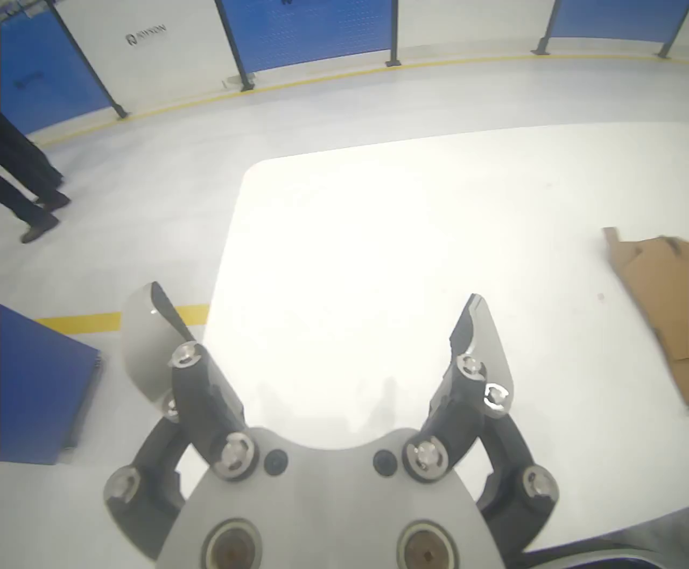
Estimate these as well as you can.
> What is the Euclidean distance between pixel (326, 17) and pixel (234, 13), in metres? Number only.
0.81
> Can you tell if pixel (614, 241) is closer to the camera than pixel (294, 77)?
Yes
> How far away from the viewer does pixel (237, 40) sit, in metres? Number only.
2.25
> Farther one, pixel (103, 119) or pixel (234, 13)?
pixel (103, 119)
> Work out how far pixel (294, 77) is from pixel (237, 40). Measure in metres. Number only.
0.60
